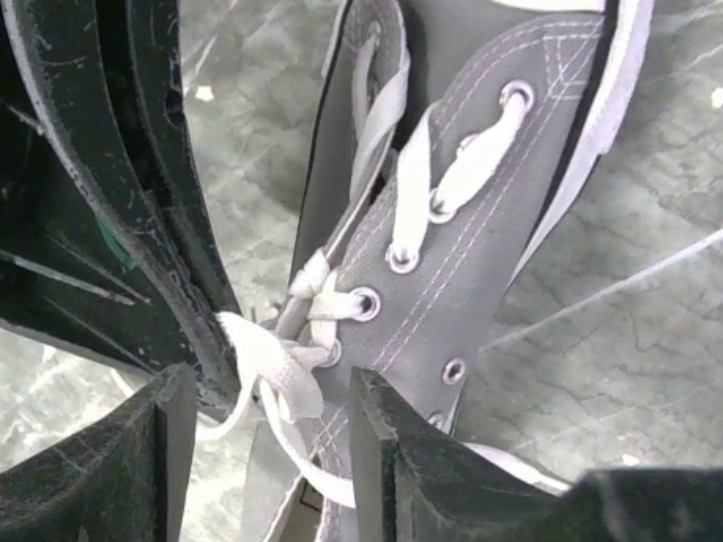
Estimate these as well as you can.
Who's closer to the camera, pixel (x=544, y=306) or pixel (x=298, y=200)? Pixel (x=544, y=306) is closer.
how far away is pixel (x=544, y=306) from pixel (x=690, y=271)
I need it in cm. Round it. That's roughly 4 cm.
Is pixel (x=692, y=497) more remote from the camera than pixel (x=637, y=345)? No.
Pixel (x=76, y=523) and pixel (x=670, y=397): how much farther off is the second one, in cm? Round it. About 14 cm.
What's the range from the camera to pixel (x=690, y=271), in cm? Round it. Roughly 21 cm from the viewpoint.
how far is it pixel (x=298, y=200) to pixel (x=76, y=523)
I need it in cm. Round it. My estimate is 19 cm.
